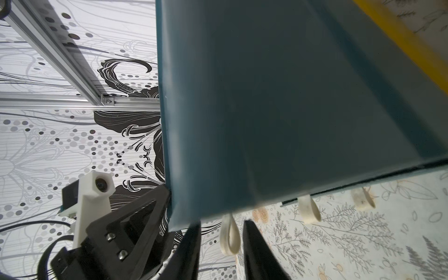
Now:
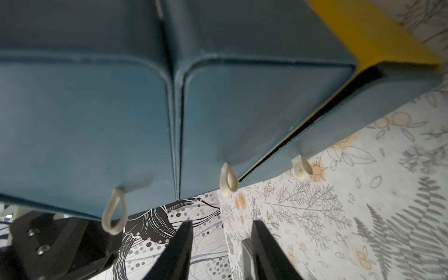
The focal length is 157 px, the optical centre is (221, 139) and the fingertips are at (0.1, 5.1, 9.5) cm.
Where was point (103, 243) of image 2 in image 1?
[159, 252]
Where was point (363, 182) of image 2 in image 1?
[420, 215]
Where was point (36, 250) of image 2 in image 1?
[117, 255]
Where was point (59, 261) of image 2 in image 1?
[137, 267]
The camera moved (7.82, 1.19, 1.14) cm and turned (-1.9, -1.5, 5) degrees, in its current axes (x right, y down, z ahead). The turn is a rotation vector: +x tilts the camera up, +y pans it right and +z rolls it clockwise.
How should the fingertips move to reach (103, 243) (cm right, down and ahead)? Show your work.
Same point in image 1: (159, 252)
Lens distortion: small
With the camera's turn undone = (159, 252) rotated by (1.9, 1.5, -5) degrees = (175, 248)
Parallax in x = 175 − 103 = 72 px
Pixels from centre = 175 − 221 = -46 px
Depth = (focal length × move right − pixels from centre × move ahead) / parallax = (157 × 7.82 − (-46) × 1.14) / 72 = (1227.74 − (-52.44)) / 72 = 1280.18 / 72 = 17.8 cm
Right of the camera ≈ -13.5 cm
Down from the camera ≈ 11.0 cm
From the fingertips = (right, down, depth) − fingertips = (-13.5, 11.0, 17.8) − (0.1, 5.1, 9.5) = (-13.6, 5.9, 8.3) cm
Between the fingers? no
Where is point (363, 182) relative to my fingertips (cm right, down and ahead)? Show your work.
Same point in image 1: (420, 215)
Lens distortion: small
With the camera's turn undone = (420, 215) rotated by (1.9, 1.5, -5) degrees = (434, 193)
Parallax in x = 434 − 363 = 71 px
Pixels from centre = 434 − 221 = 213 px
Depth = (focal length × move right − pixels from centre × move ahead) / parallax = (157 × 7.82 − 213 × 1.14) / 71 = (1227.74 − 242.82) / 71 = 984.92 / 71 = 13.9 cm
Right of the camera ≈ 12.6 cm
Down from the camera ≈ 3.5 cm
From the fingertips = (right, down, depth) − fingertips = (12.6, 3.5, 13.9) − (0.1, 5.1, 9.5) = (12.5, -1.6, 4.4) cm
Between the fingers? no
